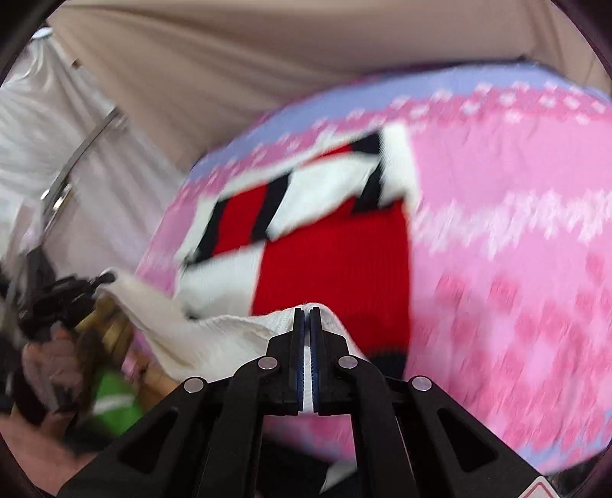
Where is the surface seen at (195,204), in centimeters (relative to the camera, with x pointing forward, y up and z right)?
(64.0, 15.3, -33.7)

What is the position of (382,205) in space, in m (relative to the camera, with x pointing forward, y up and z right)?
(0.283, 0.063, 0.093)

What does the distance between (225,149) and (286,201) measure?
527 millimetres

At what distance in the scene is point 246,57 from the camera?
485mm

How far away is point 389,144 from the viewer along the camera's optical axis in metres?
0.33

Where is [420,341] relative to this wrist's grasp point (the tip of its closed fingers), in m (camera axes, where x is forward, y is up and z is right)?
(0.065, -0.044, 0.104)

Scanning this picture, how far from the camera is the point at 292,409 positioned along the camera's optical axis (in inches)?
2.50

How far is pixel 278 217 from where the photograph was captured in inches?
14.66

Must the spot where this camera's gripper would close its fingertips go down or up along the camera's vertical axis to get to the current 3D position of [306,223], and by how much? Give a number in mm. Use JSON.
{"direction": "up", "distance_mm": 82}

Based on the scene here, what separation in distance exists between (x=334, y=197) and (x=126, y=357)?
704 millimetres

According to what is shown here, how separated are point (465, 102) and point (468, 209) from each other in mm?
265

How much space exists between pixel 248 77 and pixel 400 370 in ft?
2.67

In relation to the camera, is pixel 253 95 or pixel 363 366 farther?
pixel 253 95

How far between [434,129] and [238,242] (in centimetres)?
38.6

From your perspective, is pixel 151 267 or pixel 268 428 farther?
pixel 151 267

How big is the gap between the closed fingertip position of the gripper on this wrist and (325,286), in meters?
0.14

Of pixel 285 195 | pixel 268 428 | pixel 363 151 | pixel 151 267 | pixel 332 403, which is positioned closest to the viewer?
pixel 332 403

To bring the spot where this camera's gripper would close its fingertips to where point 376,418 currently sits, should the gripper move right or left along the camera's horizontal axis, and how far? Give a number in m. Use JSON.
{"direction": "right", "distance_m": 0.017}

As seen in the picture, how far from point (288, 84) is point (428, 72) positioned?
0.42 metres

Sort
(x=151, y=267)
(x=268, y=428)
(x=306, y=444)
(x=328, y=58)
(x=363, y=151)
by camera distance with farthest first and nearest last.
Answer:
(x=151, y=267)
(x=328, y=58)
(x=363, y=151)
(x=268, y=428)
(x=306, y=444)

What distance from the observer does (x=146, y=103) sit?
0.60 m

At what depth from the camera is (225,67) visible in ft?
1.72

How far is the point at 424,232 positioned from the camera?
245 millimetres

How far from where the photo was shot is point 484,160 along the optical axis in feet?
0.78

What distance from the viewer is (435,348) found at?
0.18m

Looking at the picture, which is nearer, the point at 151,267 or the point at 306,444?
the point at 306,444

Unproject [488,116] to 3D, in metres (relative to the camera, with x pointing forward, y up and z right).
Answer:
(0.259, 0.235, 0.304)
